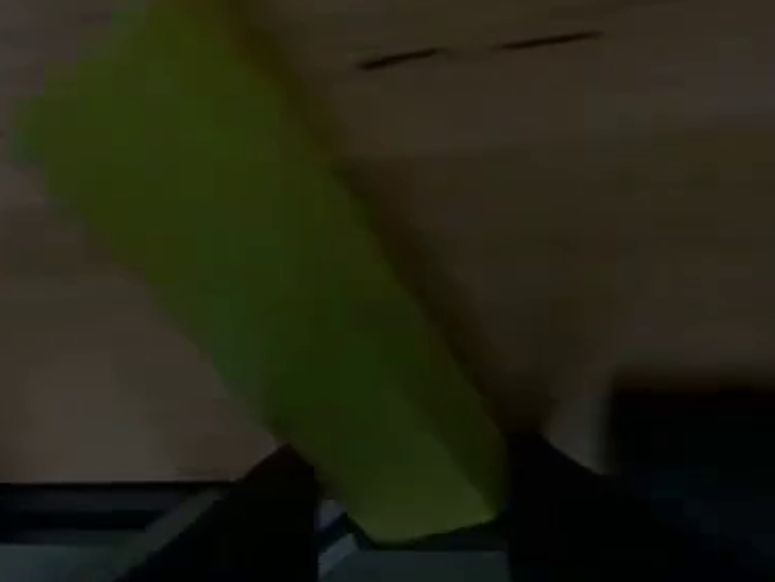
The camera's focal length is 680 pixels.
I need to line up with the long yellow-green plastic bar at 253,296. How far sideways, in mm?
left 20
